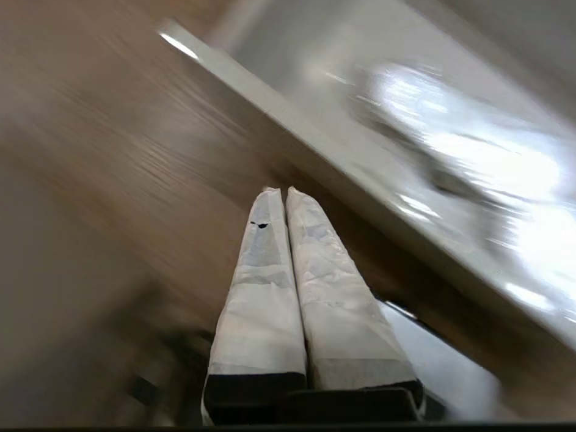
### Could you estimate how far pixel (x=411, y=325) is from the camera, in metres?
Pixel (x=411, y=325) sits about 0.753 m away.

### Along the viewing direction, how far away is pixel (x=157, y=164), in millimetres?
I'd estimate 975 mm.

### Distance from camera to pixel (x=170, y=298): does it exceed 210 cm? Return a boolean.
false

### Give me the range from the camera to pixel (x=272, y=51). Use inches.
Roughly 23.0 in.

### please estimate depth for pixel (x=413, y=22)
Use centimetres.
Roughly 59.3 cm from the viewpoint.

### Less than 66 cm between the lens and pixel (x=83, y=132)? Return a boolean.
false

